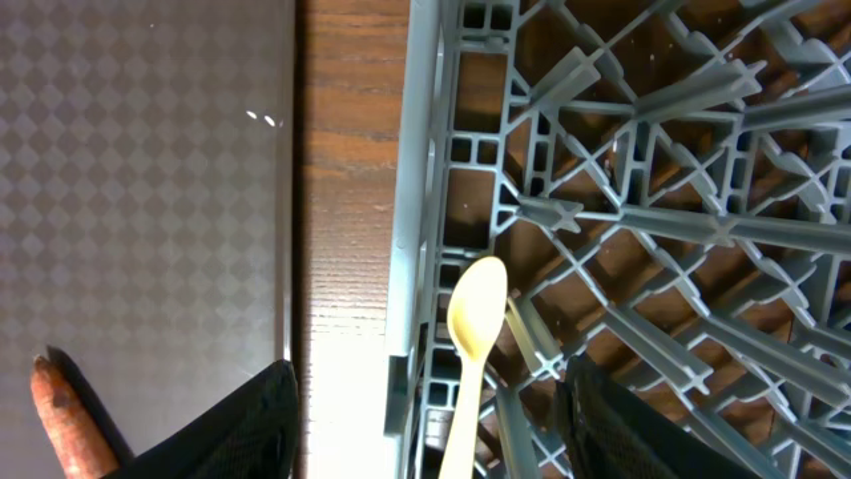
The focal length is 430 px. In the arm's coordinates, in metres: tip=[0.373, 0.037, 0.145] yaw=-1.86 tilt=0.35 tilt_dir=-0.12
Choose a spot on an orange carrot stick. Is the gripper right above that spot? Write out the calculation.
Orange carrot stick: pixel (84, 453)
Spot straight below the gripper: (436, 289)
Gap right in the image ≈ -0.209 m
Gap up in the image ≈ -0.109 m
Image right, in the arm's axes = (cos(yaw), sin(yaw)) = (cos(-1.86), sin(-1.86)) = (-0.285, -0.958)
Image up, in the arm's axes = (-sin(yaw), cos(yaw)) = (0.958, -0.285)
Move = gap right × image right + gap up × image up = -0.209 × (-0.285, -0.958) + (-0.109) × (0.958, -0.285) = (-0.045, 0.231) m
Goal = tip + move = (0.373, 0.037) + (-0.045, 0.231) = (0.328, 0.268) m
Distance to move = √((-0.045)² + 0.231²) = 0.235 m
Lined up (within 0.02 m)? 0.235 ≥ 0.02, so no
